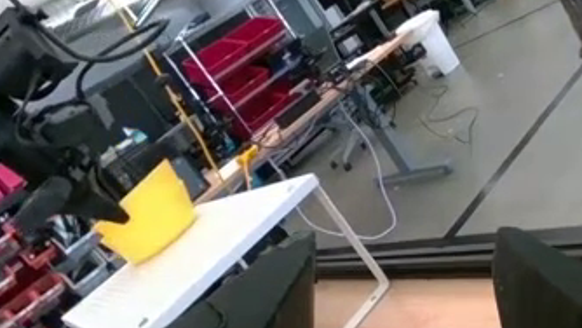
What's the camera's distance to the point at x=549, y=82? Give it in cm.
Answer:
321.9 centimeters.
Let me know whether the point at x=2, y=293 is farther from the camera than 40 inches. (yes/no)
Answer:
Yes.
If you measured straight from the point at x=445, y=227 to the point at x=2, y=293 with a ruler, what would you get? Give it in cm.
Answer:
182.0 centimeters.
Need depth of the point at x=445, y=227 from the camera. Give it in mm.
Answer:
2533 millimeters.
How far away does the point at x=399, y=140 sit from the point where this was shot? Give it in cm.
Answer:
372.2 centimeters.
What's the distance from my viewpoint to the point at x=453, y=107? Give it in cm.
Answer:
390.8 centimeters.
